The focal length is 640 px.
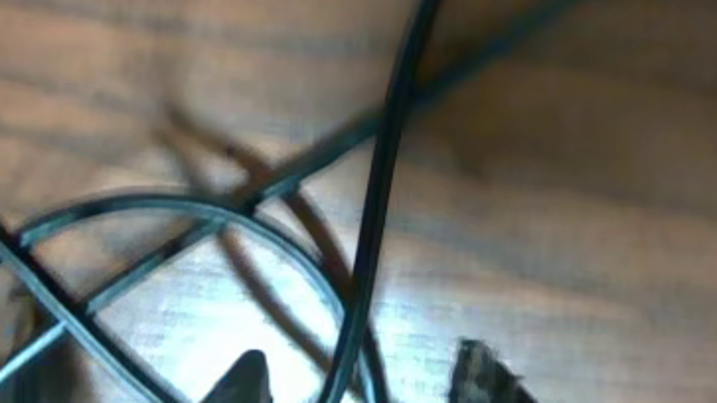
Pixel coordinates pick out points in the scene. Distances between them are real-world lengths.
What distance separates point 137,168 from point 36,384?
0.060 metres

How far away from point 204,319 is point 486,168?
2.83 inches

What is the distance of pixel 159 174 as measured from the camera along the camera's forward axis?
144mm

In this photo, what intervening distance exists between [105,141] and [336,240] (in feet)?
0.188

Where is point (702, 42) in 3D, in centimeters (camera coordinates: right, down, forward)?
(6.8, -3.2, 12.6)

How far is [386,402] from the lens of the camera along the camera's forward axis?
0.474 ft

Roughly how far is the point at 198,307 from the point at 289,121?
0.048m

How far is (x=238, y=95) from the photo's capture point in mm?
139

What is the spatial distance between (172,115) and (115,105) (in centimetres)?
1.4

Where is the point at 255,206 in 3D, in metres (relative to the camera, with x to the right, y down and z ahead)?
(-0.023, 0.001, 0.142)

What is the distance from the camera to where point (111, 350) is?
0.150 m

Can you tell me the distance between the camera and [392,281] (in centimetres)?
14.1

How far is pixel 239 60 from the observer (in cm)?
13.8

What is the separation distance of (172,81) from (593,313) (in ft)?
0.339

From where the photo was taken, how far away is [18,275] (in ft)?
0.486

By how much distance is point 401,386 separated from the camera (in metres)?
0.144

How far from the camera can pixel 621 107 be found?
130 mm

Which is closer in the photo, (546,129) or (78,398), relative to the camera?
(546,129)

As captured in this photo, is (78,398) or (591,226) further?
(78,398)

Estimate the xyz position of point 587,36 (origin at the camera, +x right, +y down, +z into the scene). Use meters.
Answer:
(0.046, -0.033, 0.129)
